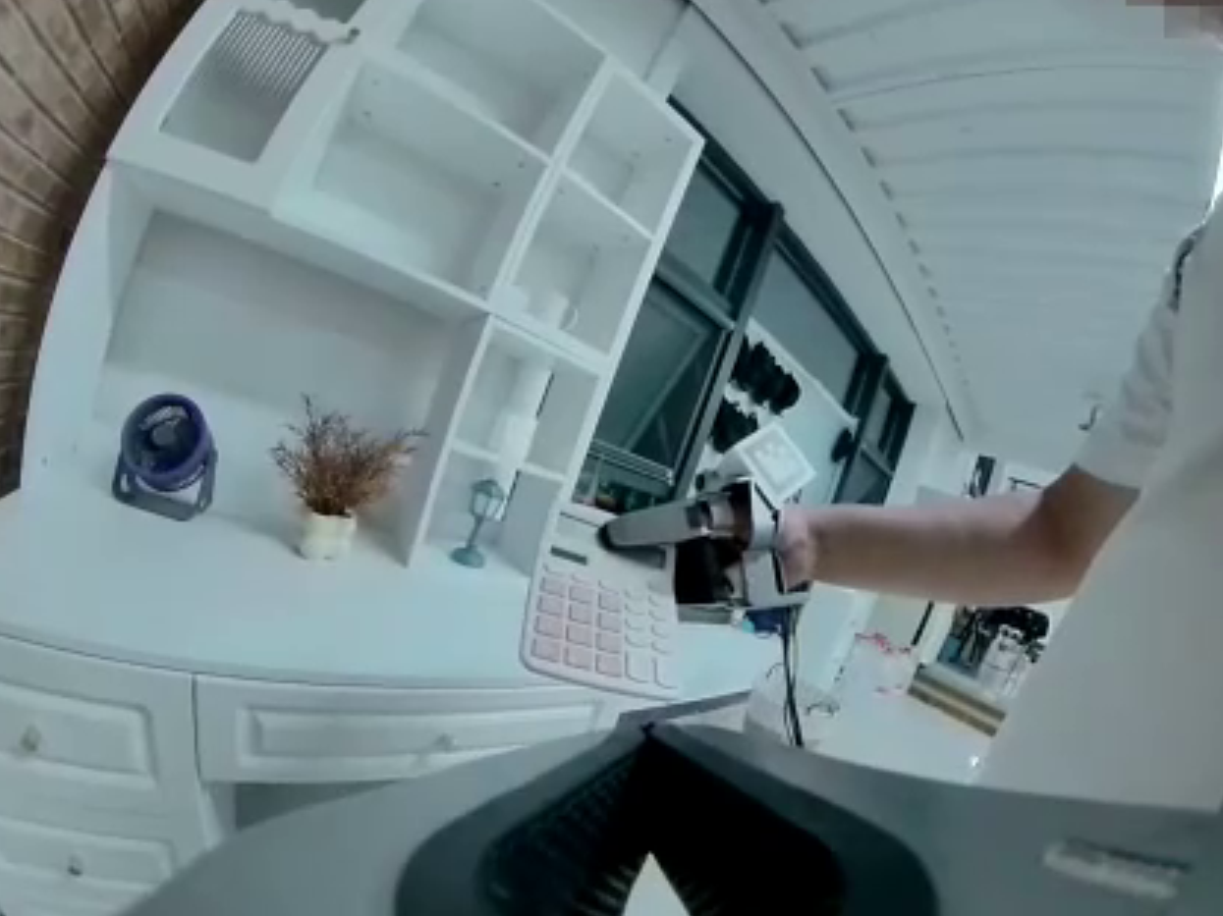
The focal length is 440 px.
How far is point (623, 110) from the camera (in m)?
0.848
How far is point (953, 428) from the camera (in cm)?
389.6
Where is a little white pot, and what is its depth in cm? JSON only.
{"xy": [319, 534], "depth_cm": 65.9}
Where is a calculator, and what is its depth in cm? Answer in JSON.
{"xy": [602, 614], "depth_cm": 31.3}
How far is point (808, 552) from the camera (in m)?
0.389
